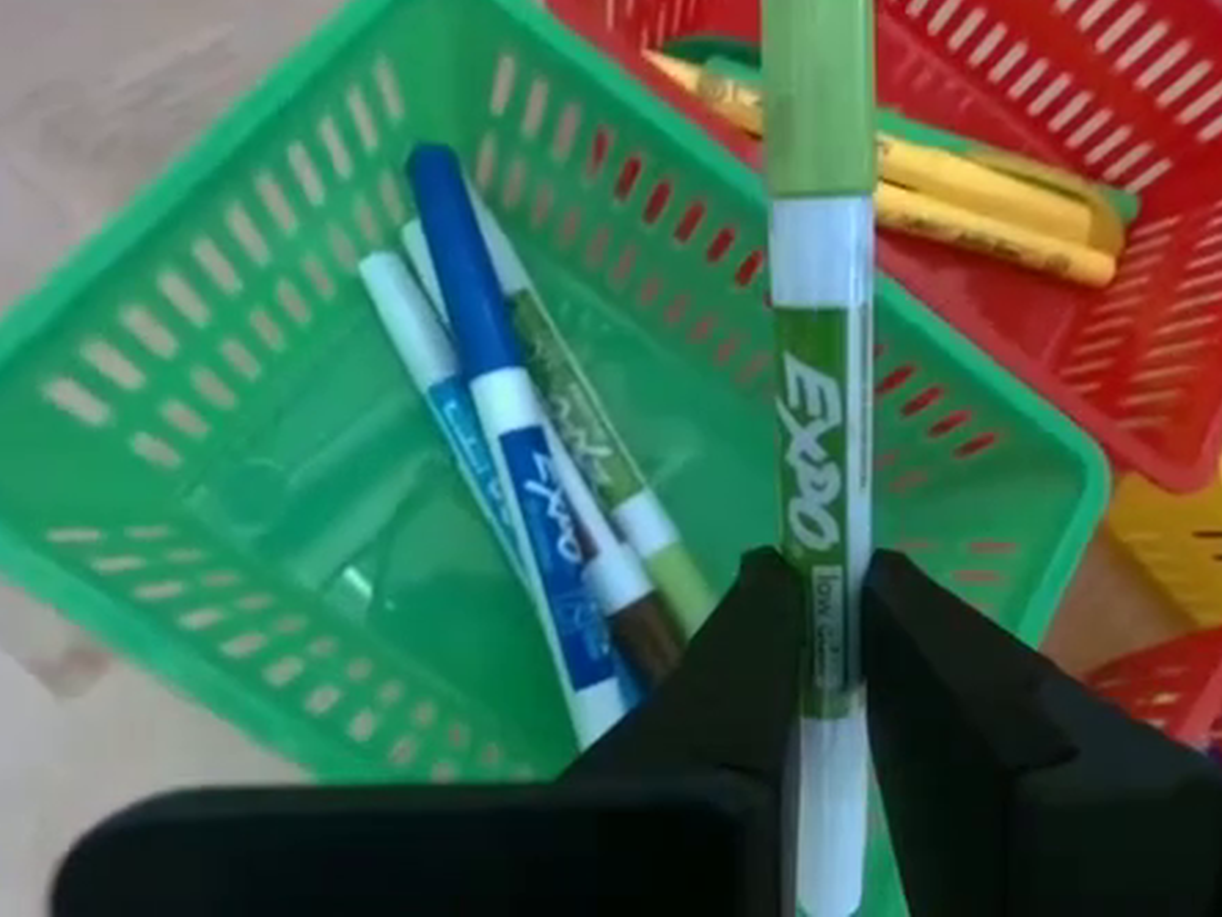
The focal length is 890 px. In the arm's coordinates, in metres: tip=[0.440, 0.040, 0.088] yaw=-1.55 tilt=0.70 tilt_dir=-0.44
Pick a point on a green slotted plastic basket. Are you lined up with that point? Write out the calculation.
Green slotted plastic basket: pixel (111, 378)
Spot straight below the gripper: (672, 615)
Error right in the picture ≈ -0.090 m
Error up in the picture ≈ 0.031 m
Picture right, in the arm's axes = (cos(yaw), sin(yaw)) = (cos(-1.55), sin(-1.55)) = (0.021, -1.000)
Picture up, in the arm's axes = (-sin(yaw), cos(yaw)) = (1.000, 0.021)
Move = error right × picture right + error up × picture up = -0.090 × (0.021, -1.000) + 0.031 × (1.000, 0.021) = (0.029, 0.091) m
Goal = tip + move = (0.440, 0.040) + (0.029, 0.091) = (0.469, 0.131) m
Distance to move = √(0.029² + 0.091²) = 0.096 m
Lined up (within 0.02 m)? 0.096 ≥ 0.02, so no
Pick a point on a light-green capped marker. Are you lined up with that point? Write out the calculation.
Light-green capped marker: pixel (816, 340)
Spot straight below the gripper: (672, 615)
Error right in the picture ≈ -0.012 m (as if seen from straight overhead; perspective puts the point's pixel right of the landing spot)
Error up in the picture ≈ 0.021 m
Picture right, in the arm's axes = (cos(yaw), sin(yaw)) = (cos(-1.55), sin(-1.55)) = (0.021, -1.000)
Picture up, in the arm's axes = (-sin(yaw), cos(yaw)) = (1.000, 0.021)
Move = error right × picture right + error up × picture up = -0.012 × (0.021, -1.000) + 0.021 × (1.000, 0.021) = (0.021, 0.012) m
Goal = tip + move = (0.440, 0.040) + (0.021, 0.012) = (0.461, 0.052) m
Distance to move = √(0.021² + 0.012²) = 0.024 m
Lined up (within 0.02 m)? 0.024 ≥ 0.02, so no
